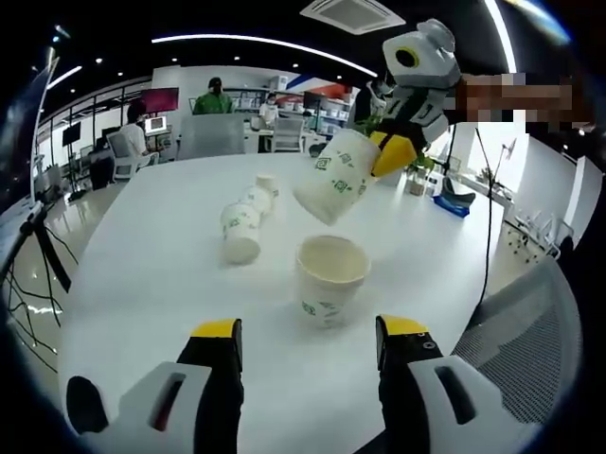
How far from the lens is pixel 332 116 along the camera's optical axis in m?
4.46

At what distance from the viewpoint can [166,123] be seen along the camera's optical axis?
71.49 inches

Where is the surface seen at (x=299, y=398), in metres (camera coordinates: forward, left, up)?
(0.139, 0.008, -0.164)

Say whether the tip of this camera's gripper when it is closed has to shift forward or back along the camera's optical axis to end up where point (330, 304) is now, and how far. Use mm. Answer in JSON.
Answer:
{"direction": "forward", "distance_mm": 62}

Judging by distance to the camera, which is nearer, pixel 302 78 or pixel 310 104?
pixel 310 104

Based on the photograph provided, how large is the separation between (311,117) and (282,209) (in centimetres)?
389.5

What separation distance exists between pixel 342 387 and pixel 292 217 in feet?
1.18

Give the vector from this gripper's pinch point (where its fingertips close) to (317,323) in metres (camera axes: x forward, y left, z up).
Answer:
(0.091, -0.013, -0.062)

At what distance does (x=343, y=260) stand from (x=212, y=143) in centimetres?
122.8

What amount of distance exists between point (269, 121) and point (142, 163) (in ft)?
8.17

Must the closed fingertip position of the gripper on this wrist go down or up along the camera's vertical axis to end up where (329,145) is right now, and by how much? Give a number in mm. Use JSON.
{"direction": "up", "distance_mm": 136}

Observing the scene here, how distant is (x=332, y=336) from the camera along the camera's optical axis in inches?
8.20

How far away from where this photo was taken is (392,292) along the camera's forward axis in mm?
276

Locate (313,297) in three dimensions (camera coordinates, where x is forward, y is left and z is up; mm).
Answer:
(187, -5, -68)

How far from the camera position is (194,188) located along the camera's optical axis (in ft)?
1.80

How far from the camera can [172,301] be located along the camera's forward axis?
0.21 m

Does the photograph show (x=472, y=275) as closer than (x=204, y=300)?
No

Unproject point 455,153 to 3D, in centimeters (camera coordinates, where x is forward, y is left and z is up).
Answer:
(376.0, -370.7, 185.8)

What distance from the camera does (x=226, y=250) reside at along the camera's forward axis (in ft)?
0.93

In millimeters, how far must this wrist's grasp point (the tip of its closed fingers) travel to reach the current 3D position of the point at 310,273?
54

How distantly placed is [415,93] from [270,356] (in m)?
0.34

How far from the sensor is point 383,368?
2.53 inches

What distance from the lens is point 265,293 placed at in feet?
0.83

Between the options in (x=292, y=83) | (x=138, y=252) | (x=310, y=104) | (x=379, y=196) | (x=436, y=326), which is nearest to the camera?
(x=436, y=326)

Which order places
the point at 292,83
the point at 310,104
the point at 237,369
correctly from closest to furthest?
the point at 237,369, the point at 310,104, the point at 292,83

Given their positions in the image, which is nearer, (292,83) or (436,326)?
(436,326)

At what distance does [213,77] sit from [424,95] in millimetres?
4963
